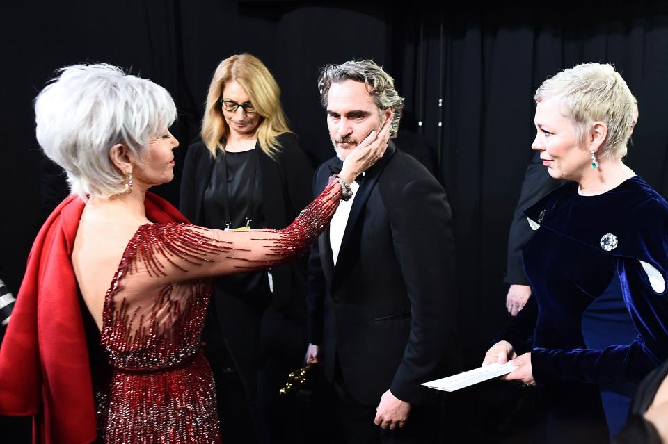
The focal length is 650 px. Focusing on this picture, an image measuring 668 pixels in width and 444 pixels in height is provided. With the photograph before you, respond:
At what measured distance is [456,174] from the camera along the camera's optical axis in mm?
3664

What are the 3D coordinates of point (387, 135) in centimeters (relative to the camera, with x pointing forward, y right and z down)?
(201, 17, -27)

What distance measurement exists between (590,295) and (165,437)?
3.64ft

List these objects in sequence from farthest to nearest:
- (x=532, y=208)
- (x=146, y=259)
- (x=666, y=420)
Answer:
(x=532, y=208) → (x=146, y=259) → (x=666, y=420)

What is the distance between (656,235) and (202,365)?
115cm

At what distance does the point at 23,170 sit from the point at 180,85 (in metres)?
0.97

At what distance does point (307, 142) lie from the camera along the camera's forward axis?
3.55 meters

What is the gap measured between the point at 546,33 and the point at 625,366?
236cm

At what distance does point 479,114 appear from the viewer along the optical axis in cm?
355

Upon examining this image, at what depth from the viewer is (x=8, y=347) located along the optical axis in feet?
5.01

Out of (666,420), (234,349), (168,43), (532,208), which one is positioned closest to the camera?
(666,420)

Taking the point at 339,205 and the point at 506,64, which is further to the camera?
the point at 506,64

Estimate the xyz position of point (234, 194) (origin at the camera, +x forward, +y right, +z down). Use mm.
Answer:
(2977, -460, -128)

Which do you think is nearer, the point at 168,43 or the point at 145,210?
the point at 145,210

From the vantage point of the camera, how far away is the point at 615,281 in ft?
5.06

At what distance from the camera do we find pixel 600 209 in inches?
62.1

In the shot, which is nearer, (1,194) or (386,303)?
(386,303)

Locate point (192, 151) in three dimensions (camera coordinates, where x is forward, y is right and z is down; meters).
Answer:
(3.14, -0.69, -0.34)

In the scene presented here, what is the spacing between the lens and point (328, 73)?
85.4 inches

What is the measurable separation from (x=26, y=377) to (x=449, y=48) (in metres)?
2.76

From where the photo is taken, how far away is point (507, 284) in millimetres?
3701

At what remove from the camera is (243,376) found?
9.75 ft

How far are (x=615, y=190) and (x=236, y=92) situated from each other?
1934mm
